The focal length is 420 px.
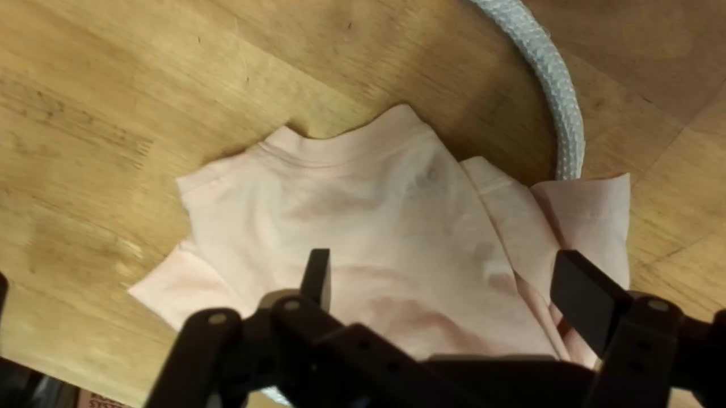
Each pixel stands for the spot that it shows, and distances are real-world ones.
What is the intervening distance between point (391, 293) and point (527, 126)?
125mm

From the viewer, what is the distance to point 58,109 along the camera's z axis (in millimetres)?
244

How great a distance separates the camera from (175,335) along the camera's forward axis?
30.4 cm

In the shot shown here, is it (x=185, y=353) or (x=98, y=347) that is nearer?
(x=185, y=353)

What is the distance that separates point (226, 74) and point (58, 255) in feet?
0.568

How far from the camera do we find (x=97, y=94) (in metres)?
0.241

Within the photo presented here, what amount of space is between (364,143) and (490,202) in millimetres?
77

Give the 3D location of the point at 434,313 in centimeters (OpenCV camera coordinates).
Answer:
(4.3, 6.7, 25.9)

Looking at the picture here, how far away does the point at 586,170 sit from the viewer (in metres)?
0.245

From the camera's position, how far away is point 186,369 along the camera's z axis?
8.9cm

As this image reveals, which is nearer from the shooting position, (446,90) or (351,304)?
(446,90)

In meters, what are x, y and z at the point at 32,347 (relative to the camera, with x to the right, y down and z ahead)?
(-0.249, 0.106, 0.313)

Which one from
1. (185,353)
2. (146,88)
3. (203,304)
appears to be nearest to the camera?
(185,353)

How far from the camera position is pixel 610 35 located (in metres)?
0.216

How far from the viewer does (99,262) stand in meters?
0.281

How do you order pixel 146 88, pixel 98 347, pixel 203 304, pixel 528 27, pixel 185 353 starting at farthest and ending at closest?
pixel 98 347
pixel 203 304
pixel 146 88
pixel 528 27
pixel 185 353

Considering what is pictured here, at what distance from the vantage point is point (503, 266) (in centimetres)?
22.5

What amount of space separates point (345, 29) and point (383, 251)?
0.123 meters

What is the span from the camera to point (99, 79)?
0.237 metres

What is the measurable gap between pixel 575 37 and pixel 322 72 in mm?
135

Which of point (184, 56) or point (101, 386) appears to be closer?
point (184, 56)

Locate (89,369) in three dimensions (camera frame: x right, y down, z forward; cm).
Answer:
(-21.2, 12.5, 32.0)

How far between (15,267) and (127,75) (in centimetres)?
16.4
